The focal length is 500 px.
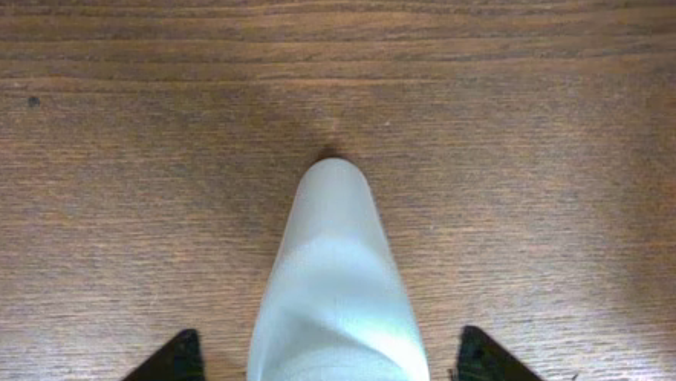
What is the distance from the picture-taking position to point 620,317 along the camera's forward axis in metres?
0.19

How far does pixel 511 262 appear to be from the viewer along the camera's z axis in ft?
0.61

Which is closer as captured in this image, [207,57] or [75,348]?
[207,57]

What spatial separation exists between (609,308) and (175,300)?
166 millimetres

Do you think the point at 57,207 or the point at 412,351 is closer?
the point at 412,351

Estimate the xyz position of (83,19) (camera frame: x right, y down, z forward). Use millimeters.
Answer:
(-88, -59, 169)

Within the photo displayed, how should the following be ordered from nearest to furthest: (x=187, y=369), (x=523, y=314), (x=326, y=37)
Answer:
(x=187, y=369) → (x=326, y=37) → (x=523, y=314)

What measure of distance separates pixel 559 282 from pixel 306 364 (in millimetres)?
140

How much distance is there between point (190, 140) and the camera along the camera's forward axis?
0.18 m

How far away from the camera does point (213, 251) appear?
18.6cm

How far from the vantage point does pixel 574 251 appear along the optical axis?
185 mm

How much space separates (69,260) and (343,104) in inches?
4.68

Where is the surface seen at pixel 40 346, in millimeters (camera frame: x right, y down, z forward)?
(-117, 61, 195)

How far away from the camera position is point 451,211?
18.2cm

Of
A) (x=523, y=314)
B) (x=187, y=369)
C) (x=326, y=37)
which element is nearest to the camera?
(x=187, y=369)

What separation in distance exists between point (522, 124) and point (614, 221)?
51mm

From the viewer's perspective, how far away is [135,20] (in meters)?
0.17

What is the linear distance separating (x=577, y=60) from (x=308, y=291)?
0.13 m

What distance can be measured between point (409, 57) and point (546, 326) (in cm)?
11.4

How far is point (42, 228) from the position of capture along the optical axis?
0.18m

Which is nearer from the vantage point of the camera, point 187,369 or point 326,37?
point 187,369

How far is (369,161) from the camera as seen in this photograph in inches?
7.03

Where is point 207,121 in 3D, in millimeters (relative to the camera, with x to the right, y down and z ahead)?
(-47, -25, 176)
